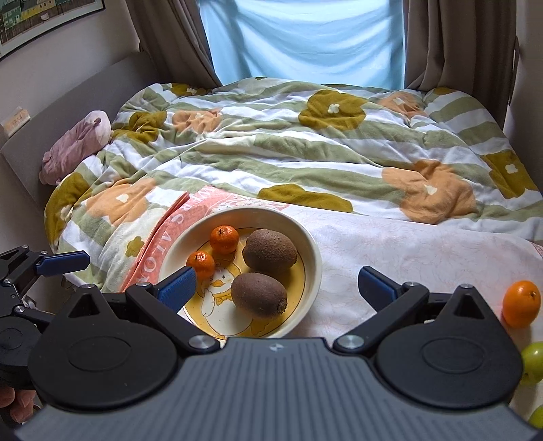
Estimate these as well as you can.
### What's farther from the viewpoint: the pink plush toy at (76, 146) or the white cloth at (407, 251)? Answer in a sentence.
Of the pink plush toy at (76, 146) and the white cloth at (407, 251), the camera is farther from the pink plush toy.

### Estimate how far from the lens the cream plate at (314, 258) is. Round it. Answer in a sentence.
The depth at the cream plate at (314, 258) is 11 inches.

### What depth would a depth sensor at the camera report for the point at (187, 203)? Round it. Answer in a sentence.
Along the camera's viewing axis, the point at (187, 203) is 17 inches out.

### Tell me which of the point at (413, 153) and the point at (396, 265) is more distant from the lens. Answer in a sentence.
Between the point at (396, 265) and the point at (413, 153), the one that lies farther from the camera is the point at (413, 153).

### How far away from the viewer does the point at (163, 319) sit? Round it. Answer in a sentence.
The range from the camera to the point at (163, 319) is 3 inches.

